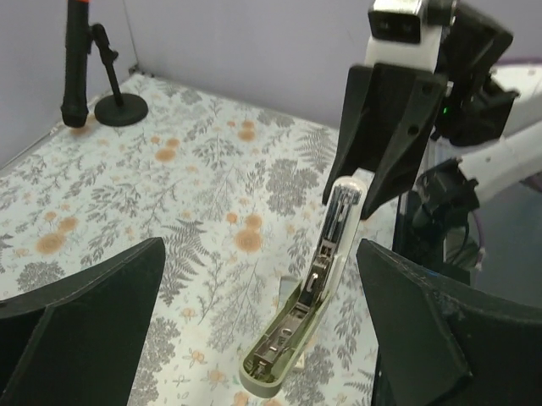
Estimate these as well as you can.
Input: Check which of the spot at pixel (x=314, y=70) and the spot at pixel (x=199, y=345) is farther from the camera.
Output: the spot at pixel (x=314, y=70)
Input: The spot at pixel (x=201, y=44) is it farther from camera than the spot at pixel (x=324, y=255)?
Output: yes
Input: Does the spot at pixel (x=193, y=386) fall at a range of less than 20cm from the camera?
Output: no
Input: Quick one: depth of the spot at pixel (x=201, y=374)?
Output: about 42.1cm
Input: Please give distance of the spot at pixel (x=193, y=386) from the spot at pixel (x=324, y=255).
Output: about 27.8cm
Input: Estimate the distance that separates the spot at pixel (x=199, y=345) and the spot at pixel (x=201, y=44).
Output: about 68.5cm
Input: For this image, is the spot at pixel (x=481, y=258) less than 120cm away from the camera?
Output: yes
